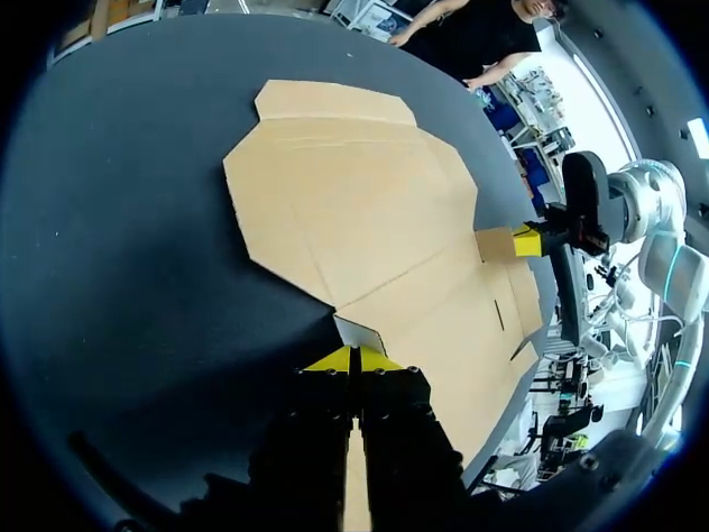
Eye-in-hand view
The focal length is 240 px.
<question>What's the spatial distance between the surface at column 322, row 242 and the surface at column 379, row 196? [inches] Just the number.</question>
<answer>2.5</answer>
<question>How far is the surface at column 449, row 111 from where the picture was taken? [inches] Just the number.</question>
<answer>12.8</answer>
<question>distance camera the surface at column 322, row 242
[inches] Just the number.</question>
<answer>5.4</answer>
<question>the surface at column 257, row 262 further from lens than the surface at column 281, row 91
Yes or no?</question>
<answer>no</answer>
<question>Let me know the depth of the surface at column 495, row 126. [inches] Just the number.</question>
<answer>118.4</answer>
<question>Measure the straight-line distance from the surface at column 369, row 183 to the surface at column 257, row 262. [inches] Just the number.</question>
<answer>4.2</answer>
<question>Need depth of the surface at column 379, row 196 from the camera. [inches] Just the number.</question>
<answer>6.8</answer>
